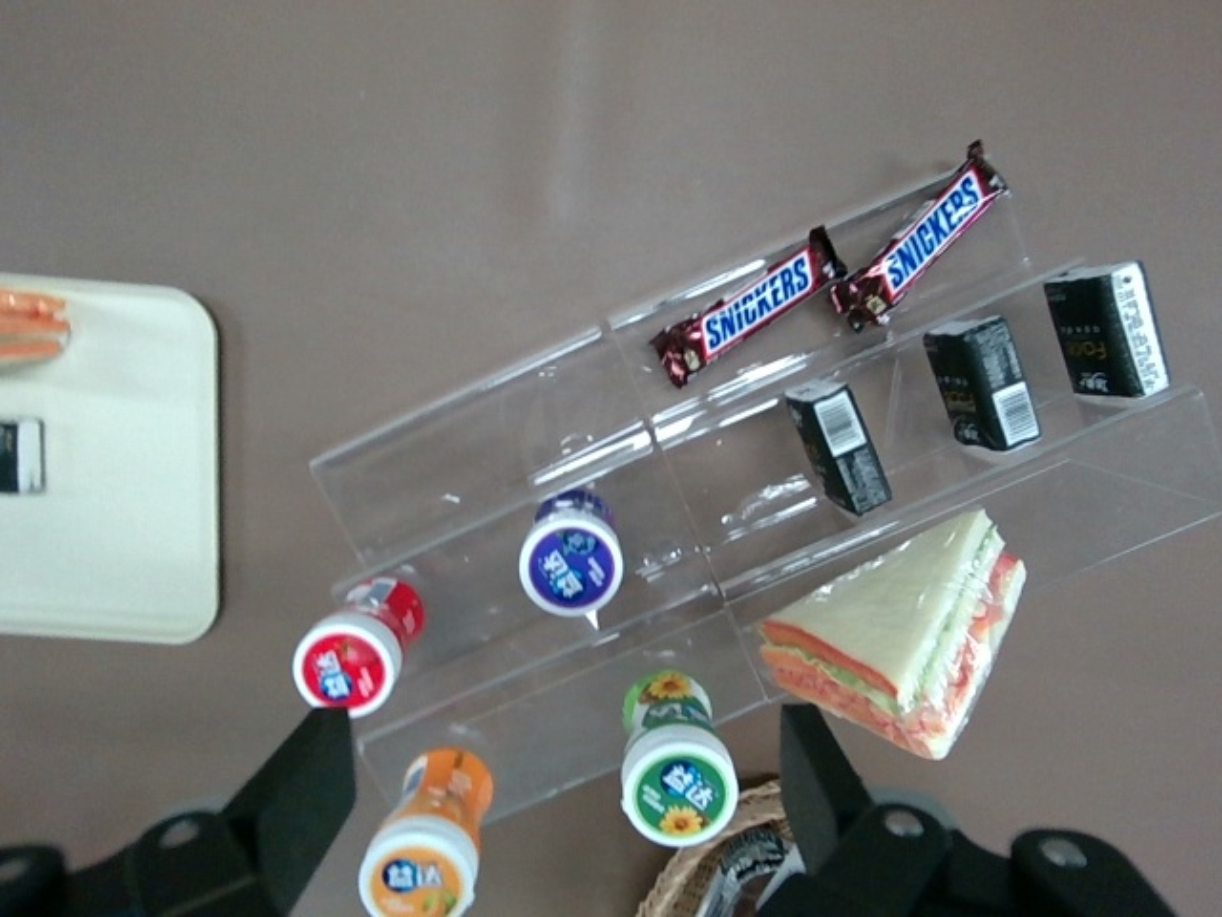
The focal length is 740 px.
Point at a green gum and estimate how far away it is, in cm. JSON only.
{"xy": [680, 784], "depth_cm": 34.8}
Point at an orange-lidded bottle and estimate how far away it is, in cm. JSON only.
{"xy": [424, 860], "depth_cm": 34.8}
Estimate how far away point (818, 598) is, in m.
0.398
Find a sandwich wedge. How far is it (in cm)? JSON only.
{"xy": [898, 640], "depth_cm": 33.7}
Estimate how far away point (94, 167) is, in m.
0.519
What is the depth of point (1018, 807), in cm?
60.3
